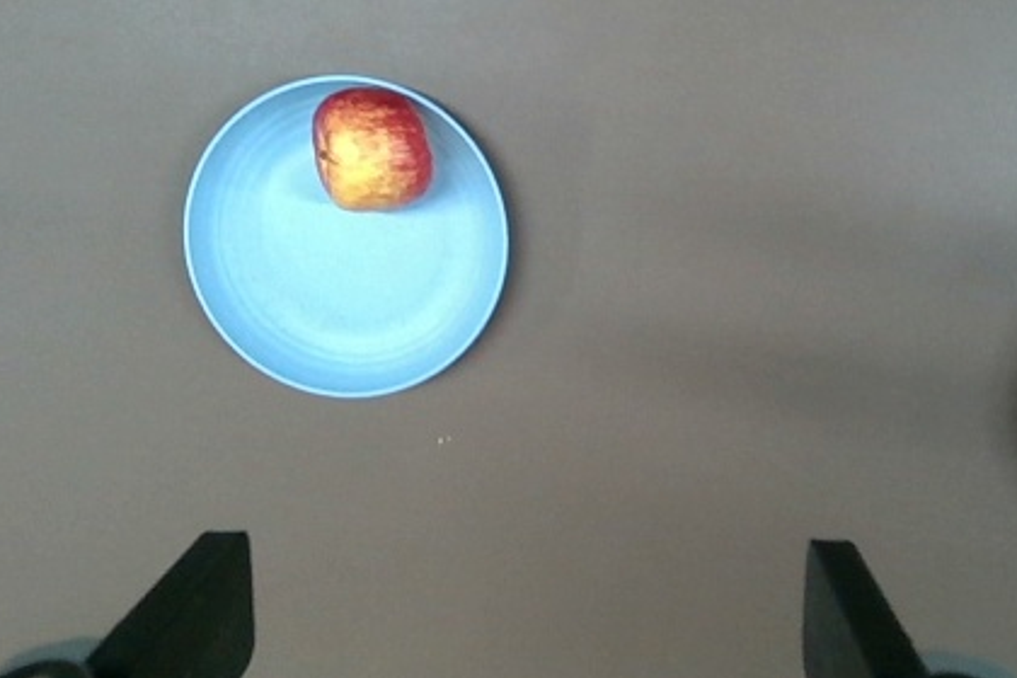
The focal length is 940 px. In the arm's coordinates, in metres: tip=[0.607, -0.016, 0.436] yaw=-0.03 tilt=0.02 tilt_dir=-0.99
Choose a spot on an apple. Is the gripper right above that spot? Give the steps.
Apple: at (369, 131)
Spot straight below the gripper: (565, 264)
Error right in the image ≈ -0.106 m
Error up in the image ≈ 0.086 m
Image right, in the arm's axes = (cos(yaw), sin(yaw)) = (cos(-0.03), sin(-0.03)) = (1.000, -0.030)
Image up, in the arm's axes = (-sin(yaw), cos(yaw)) = (0.030, 1.000)
Move = error right × image right + error up × image up = -0.106 × (1.000, -0.030) + 0.086 × (0.030, 1.000) = (-0.103, 0.089) m
Goal = tip + move = (0.607, -0.016) + (-0.103, 0.089) = (0.504, 0.073) m
Distance to move = √((-0.103)² + 0.089²) = 0.136 m
Lined up (within 0.02 m)? 0.136 ≥ 0.02, so no
